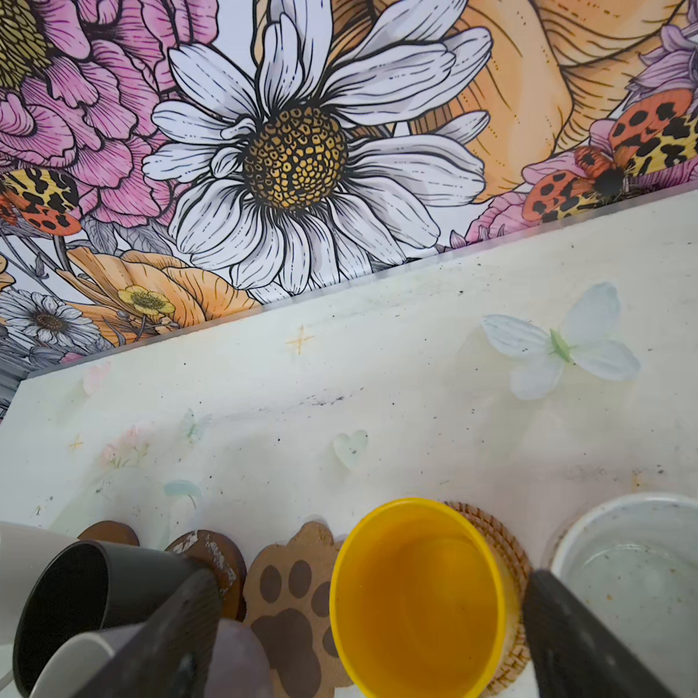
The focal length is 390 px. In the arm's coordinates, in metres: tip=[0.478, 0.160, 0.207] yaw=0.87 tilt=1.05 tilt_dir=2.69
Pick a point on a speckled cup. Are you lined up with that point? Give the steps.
Speckled cup: pixel (693, 592)
Going straight down, the gripper lands at: (487, 606)
Offset right in the image ≈ 0.109 m
Offset up in the image ≈ 0.004 m
Image right, in the arm's axes = (cos(yaw), sin(yaw)) = (cos(0.87), sin(0.87)) = (0.645, 0.764)
Image up, in the arm's axes = (-sin(yaw), cos(yaw)) = (-0.764, 0.645)
Move = offset right * image right + offset up * image up = 0.109 * (0.645, 0.764) + 0.004 * (-0.764, 0.645) = (0.067, 0.086) m
Target = tip + move = (0.478, 0.160) + (0.067, 0.086) = (0.545, 0.246) m
Length of the move = sqrt(0.067^2 + 0.086^2) = 0.109 m
Lined up (within 0.02 m)? 0.109 >= 0.02, so no
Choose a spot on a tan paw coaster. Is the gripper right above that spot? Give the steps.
Tan paw coaster: pixel (295, 604)
Going straight down, the gripper lands at: (487, 606)
Offset right in the image ≈ -0.140 m
Offset up in the image ≈ 0.003 m
Image right, in the arm's axes = (cos(yaw), sin(yaw)) = (cos(0.87), sin(0.87)) = (0.645, 0.764)
Image up, in the arm's axes = (-sin(yaw), cos(yaw)) = (-0.764, 0.645)
Move = offset right * image right + offset up * image up = -0.140 * (0.645, 0.764) + 0.003 * (-0.764, 0.645) = (-0.093, -0.105) m
Target = tip + move = (0.478, 0.160) + (-0.093, -0.105) = (0.385, 0.055) m
Length of the move = sqrt((-0.093)^2 + (-0.105)^2) = 0.140 m
Lined up (within 0.02 m)? 0.140 >= 0.02, so no
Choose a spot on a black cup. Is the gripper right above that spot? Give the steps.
Black cup: pixel (77, 604)
Going straight down, the gripper lands at: (487, 606)
Offset right in the image ≈ -0.276 m
Offset up in the image ≈ 0.004 m
Image right, in the arm's axes = (cos(yaw), sin(yaw)) = (cos(0.87), sin(0.87)) = (0.645, 0.764)
Image up, in the arm's axes = (-sin(yaw), cos(yaw)) = (-0.764, 0.645)
Move = offset right * image right + offset up * image up = -0.276 * (0.645, 0.764) + 0.004 * (-0.764, 0.645) = (-0.181, -0.208) m
Target = tip + move = (0.478, 0.160) + (-0.181, -0.208) = (0.297, -0.048) m
Length of the move = sqrt((-0.181)^2 + (-0.208)^2) = 0.276 m
Lined up (within 0.02 m)? 0.276 >= 0.02, so no
